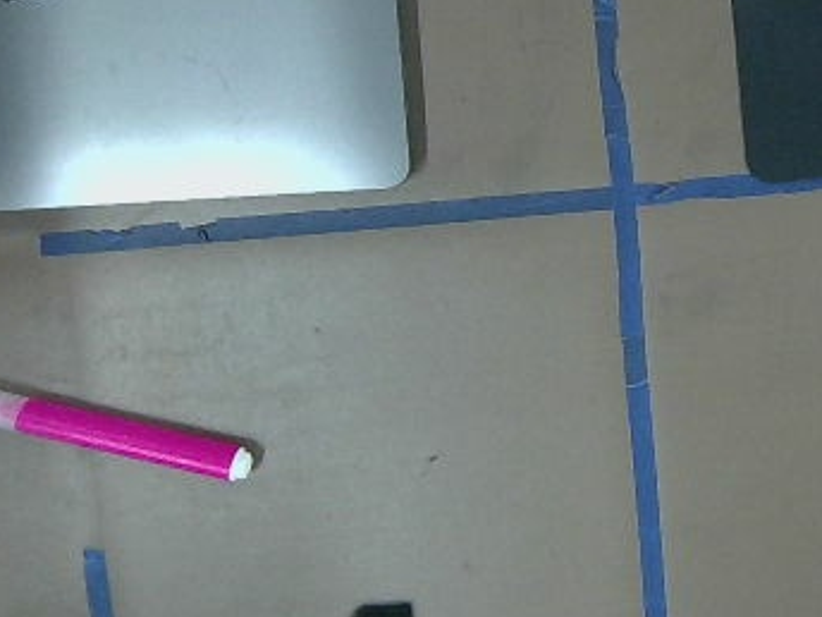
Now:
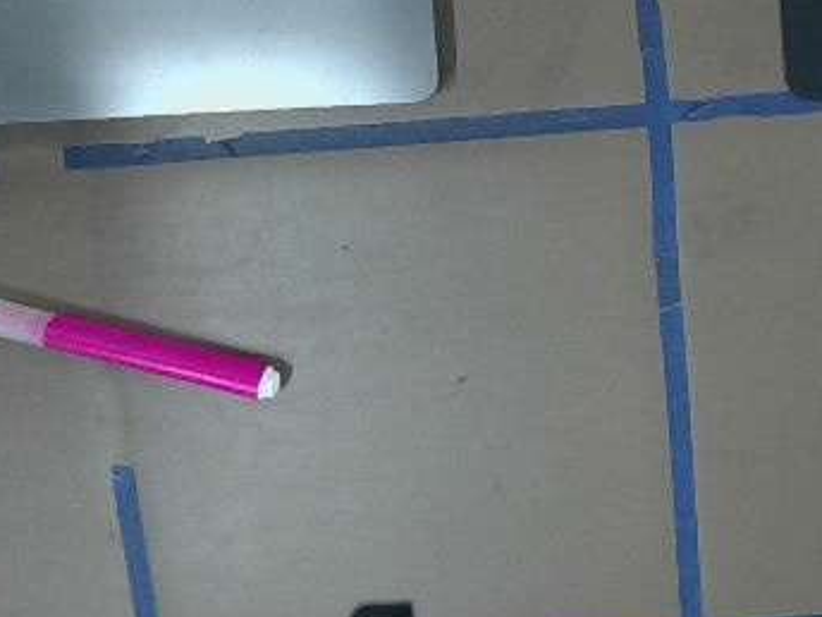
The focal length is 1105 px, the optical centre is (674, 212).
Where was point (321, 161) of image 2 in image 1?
[294, 245]
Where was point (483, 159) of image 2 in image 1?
[453, 242]
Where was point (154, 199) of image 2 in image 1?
[129, 284]
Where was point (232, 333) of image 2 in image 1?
[205, 415]
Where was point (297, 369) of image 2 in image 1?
[269, 450]
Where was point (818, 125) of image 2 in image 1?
[778, 206]
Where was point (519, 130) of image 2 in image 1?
[488, 214]
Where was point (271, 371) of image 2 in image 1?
[243, 453]
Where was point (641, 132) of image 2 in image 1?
[607, 215]
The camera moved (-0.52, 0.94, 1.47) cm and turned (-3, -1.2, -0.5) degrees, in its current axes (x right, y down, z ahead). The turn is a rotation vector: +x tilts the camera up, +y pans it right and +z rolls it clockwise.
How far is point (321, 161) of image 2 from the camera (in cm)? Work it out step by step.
Match in image 1: (294, 245)
Lens distortion: small
With the camera's turn undone = (294, 245) rotated by (3, 1.2, 0.5) degrees = (320, 184)
Disparity in y = 184 - 161 = 23 px
Pixels from centre = 184 - 212 = -28 px
Depth = (focal length * move down - pixels from centre * move ahead) / disparity = (1105 * 0.94 - (-28) * 1.47) / 23 = (1038.7 - (-41.16)) / 23 = 1079.86 / 23 = 47.0 cm
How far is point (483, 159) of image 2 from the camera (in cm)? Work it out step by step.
Match in image 1: (453, 242)
Lens distortion: small
With the camera's turn undone = (453, 242) rotated by (3, 1.2, 0.5) degrees = (477, 182)
Disparity in y = 182 - 159 = 23 px
Pixels from centre = 182 - 212 = -30 px
Depth = (focal length * move down - pixels from centre * move ahead) / disparity = (1105 * 0.94 - (-30) * 1.47) / 23 = (1038.7 - (-44.1)) / 23 = 1082.8 / 23 = 47.1 cm
